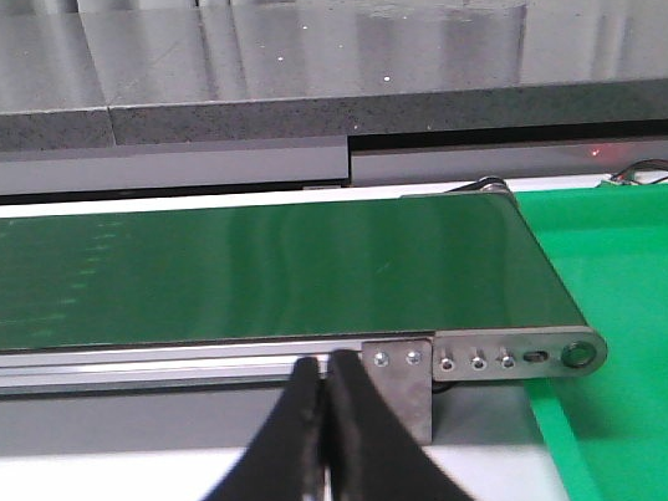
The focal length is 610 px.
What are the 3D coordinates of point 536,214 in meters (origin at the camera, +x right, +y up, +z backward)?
(0.165, 0.030, -0.505)

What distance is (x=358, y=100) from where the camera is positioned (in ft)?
1.843

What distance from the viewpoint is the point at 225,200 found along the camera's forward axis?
0.606 m

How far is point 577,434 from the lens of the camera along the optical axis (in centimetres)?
32.6

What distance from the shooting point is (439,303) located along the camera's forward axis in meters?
0.317

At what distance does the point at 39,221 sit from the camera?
1.375 ft

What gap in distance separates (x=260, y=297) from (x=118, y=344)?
75 millimetres

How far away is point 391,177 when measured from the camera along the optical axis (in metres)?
0.621

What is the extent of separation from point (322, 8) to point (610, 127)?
566 millimetres

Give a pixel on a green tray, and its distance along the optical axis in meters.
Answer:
(636, 310), 0.414 meters

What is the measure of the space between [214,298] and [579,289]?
26.0 cm

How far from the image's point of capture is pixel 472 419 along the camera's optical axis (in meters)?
0.344

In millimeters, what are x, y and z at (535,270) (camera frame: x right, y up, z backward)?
(110, -11, -339)

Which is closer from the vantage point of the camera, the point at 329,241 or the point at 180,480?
the point at 180,480

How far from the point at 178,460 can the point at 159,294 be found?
0.089 m

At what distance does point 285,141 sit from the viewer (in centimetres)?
59.3

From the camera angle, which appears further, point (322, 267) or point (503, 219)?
point (503, 219)
